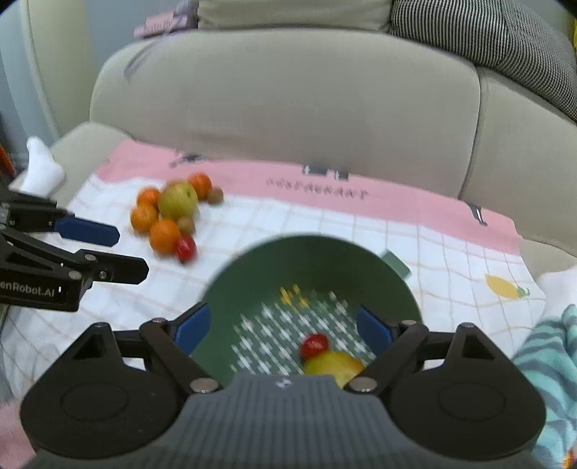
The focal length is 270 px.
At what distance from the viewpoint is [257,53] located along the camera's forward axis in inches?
16.78

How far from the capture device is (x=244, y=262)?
25.2 cm

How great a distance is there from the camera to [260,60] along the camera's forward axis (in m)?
0.43

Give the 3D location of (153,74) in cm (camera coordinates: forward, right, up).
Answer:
(48.9, -30.8, 39.1)

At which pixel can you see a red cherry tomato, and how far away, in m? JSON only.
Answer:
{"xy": [315, 344], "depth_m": 0.248}

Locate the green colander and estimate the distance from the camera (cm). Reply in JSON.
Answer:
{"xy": [274, 266], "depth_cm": 27.5}

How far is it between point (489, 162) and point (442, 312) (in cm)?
32.0

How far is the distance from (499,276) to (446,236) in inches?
4.43

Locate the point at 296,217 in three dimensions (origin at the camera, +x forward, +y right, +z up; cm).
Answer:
(39.7, 1.6, 3.5)

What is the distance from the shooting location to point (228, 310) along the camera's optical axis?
0.842ft

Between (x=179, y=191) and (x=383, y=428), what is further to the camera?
(x=179, y=191)

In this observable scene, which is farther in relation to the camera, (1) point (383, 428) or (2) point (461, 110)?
(2) point (461, 110)

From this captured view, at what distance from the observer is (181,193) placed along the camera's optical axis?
1.190ft

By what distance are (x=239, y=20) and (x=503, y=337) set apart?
0.71 m

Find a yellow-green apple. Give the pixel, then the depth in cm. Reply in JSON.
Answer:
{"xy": [334, 364], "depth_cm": 20.9}

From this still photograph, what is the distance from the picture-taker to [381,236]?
0.37 m

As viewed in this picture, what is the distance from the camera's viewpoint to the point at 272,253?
0.26 meters

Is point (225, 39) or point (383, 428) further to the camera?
point (225, 39)

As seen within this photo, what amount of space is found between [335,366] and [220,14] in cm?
65.3

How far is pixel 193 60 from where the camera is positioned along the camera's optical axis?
45.8 centimetres
